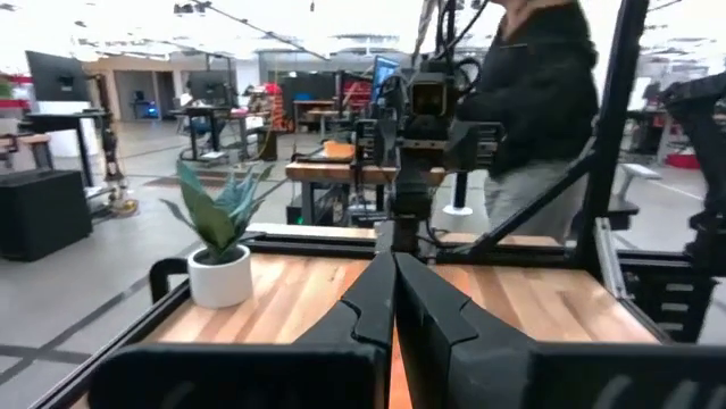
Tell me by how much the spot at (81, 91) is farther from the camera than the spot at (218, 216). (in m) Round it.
3.2 m.
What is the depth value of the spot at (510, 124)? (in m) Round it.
0.9 m.
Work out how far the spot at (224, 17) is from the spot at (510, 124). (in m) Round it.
5.3 m.
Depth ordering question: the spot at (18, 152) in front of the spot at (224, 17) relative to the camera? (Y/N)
Y.
